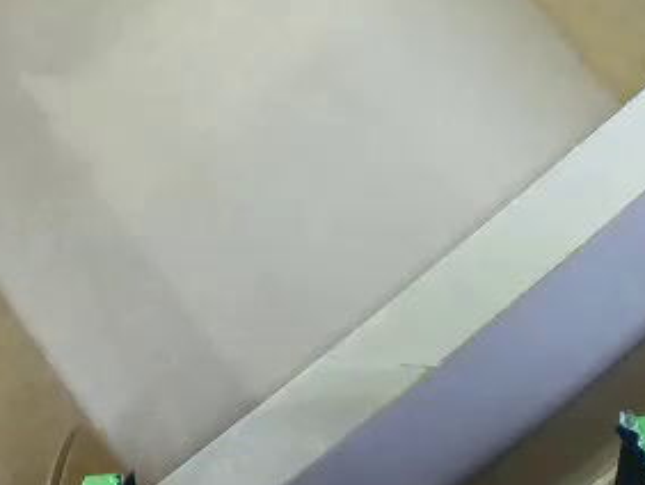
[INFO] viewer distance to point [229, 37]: 25 centimetres
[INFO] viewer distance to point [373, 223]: 24 centimetres
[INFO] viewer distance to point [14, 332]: 24 centimetres
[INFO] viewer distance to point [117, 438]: 24 centimetres
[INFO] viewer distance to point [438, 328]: 15 centimetres
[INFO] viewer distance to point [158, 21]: 25 centimetres
